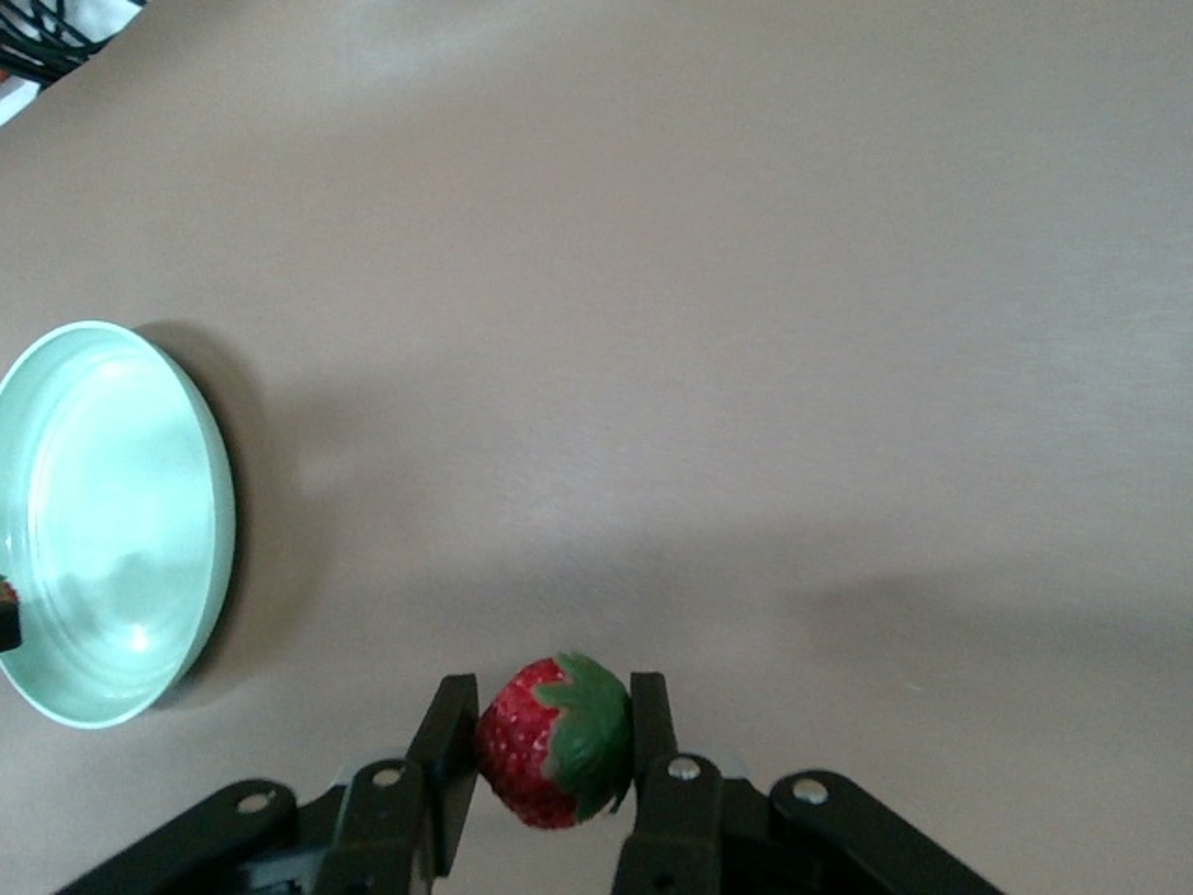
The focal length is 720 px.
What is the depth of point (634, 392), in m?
0.263
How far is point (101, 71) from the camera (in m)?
0.398
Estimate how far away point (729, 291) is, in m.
0.250
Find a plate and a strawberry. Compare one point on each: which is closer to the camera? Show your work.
Plate: pixel (118, 511), depth ≈ 37.2 cm
Strawberry: pixel (552, 735), depth ≈ 13.5 cm
Comparison: 13.5 < 37.2
Answer: strawberry
